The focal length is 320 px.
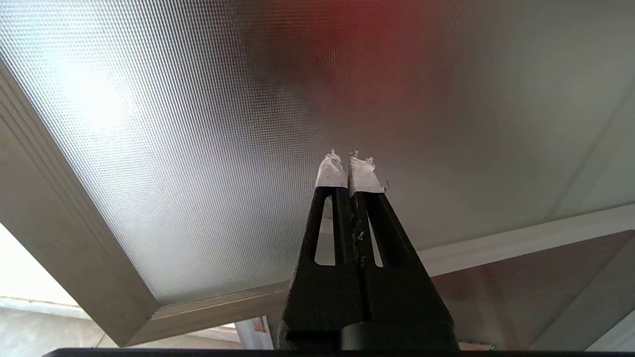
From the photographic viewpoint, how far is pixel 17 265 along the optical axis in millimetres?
1047

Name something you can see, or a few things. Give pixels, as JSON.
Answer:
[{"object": "door", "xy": [173, 148]}]

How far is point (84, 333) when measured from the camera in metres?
1.170

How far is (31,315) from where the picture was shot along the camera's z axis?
1230 millimetres
